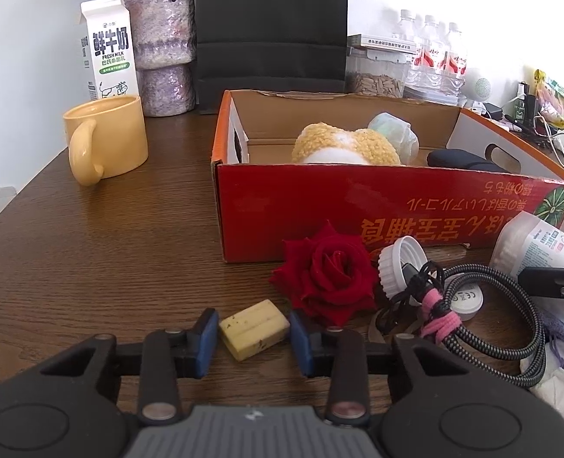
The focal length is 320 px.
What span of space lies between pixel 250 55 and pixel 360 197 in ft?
1.349

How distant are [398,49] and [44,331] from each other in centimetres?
55.9

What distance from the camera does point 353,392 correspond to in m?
0.066

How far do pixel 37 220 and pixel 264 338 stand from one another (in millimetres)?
255

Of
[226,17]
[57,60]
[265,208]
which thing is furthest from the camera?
[57,60]

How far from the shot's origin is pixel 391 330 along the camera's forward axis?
160mm

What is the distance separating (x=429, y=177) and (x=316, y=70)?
400mm

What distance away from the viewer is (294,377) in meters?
0.144

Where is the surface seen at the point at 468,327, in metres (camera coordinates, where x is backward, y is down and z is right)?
(-0.167, 0.059, 0.115)

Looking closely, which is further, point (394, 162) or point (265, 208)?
point (394, 162)

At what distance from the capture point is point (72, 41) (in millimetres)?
484

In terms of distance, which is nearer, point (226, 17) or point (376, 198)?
point (376, 198)

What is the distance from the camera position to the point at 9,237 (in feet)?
0.730

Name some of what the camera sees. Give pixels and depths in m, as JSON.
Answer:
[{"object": "pale yellow block", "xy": [254, 329], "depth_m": 0.152}]

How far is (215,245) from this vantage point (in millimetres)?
227

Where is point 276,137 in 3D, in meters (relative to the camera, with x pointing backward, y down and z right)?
(-0.387, -0.113, -0.006)

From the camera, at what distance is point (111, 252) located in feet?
0.706

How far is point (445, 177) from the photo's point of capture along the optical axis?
0.601 ft
